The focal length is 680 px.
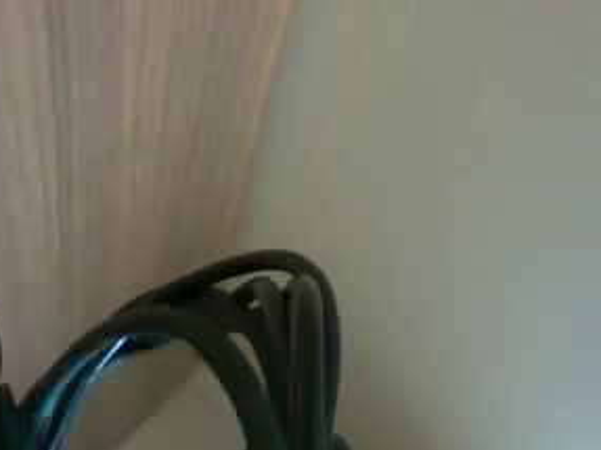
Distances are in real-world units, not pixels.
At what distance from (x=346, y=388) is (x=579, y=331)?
354 mm

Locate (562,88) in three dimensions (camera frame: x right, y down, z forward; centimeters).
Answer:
(17.6, -9.1, 45.4)

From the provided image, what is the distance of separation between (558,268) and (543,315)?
57mm

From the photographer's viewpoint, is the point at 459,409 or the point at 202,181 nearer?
the point at 202,181

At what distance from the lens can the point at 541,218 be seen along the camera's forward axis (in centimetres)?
52.6

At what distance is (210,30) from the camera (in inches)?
18.24

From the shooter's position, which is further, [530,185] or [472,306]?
[472,306]

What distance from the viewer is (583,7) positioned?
415 mm

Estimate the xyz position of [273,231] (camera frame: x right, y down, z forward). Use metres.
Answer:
(-0.030, 0.007, 0.752)

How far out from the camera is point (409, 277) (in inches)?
26.04

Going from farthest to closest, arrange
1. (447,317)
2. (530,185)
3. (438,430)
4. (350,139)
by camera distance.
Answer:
1. (438,430)
2. (447,317)
3. (350,139)
4. (530,185)

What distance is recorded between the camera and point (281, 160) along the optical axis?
2.201 feet

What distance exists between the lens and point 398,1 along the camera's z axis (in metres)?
0.493

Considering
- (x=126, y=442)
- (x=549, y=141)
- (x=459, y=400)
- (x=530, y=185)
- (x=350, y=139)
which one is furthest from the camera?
(x=126, y=442)

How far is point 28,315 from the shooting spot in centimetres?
51.1

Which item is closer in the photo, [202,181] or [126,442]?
[202,181]

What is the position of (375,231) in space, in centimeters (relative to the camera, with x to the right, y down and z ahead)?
(7.2, 0.6, 65.0)

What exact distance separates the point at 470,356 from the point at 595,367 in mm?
127

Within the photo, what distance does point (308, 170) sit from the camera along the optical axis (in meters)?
0.658

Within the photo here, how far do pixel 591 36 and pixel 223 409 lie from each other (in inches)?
32.48

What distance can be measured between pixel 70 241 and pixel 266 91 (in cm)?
22.0

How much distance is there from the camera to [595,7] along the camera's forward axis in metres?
0.411

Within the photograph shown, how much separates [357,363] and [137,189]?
390 mm
